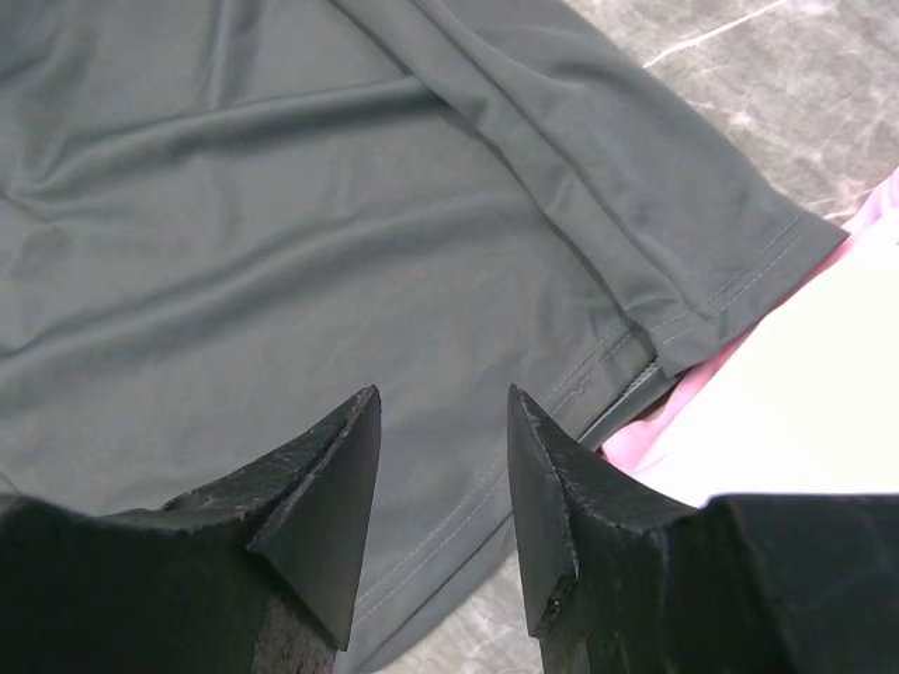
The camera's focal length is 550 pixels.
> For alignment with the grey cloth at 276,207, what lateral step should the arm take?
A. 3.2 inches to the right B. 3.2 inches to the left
B
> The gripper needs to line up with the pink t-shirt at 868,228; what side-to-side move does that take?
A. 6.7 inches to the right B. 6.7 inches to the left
A
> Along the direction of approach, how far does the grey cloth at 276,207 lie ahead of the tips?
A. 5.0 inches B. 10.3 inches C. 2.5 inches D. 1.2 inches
A
